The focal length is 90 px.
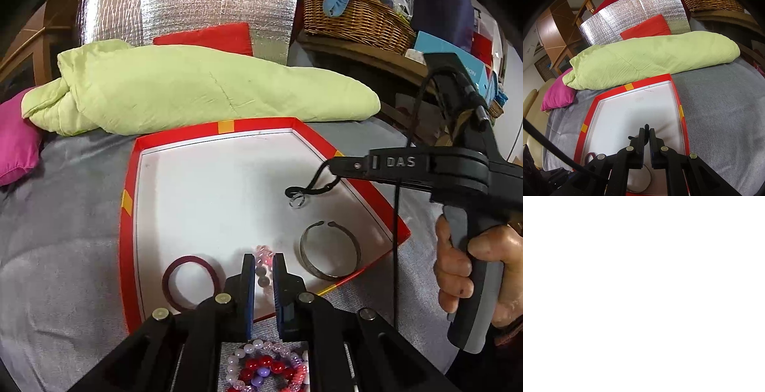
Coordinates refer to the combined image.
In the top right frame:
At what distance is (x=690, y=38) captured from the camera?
0.221 metres

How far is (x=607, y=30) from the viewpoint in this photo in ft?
1.983

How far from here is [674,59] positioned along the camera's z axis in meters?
0.245

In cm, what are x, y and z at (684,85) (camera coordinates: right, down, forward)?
(10.4, -5.6, 22.9)

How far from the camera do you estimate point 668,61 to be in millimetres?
254

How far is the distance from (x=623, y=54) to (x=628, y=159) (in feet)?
1.004

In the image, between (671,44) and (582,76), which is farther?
(582,76)

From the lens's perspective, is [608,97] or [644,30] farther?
[644,30]

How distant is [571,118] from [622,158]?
492mm

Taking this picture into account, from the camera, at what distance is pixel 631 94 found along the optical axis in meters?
0.271

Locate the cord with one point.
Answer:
(647, 127)

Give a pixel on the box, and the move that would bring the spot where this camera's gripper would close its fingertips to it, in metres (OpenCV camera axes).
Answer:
[584,127], offset (-0.186, 0.029, 0.104)

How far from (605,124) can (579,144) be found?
105 mm

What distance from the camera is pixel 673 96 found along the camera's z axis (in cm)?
21.0

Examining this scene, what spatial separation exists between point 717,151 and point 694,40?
311 millimetres

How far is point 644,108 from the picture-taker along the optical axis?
220mm

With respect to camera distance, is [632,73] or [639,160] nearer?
[639,160]

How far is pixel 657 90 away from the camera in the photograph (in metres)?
0.243

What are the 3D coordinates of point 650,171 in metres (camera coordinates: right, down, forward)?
(0.008, 0.105, 0.124)
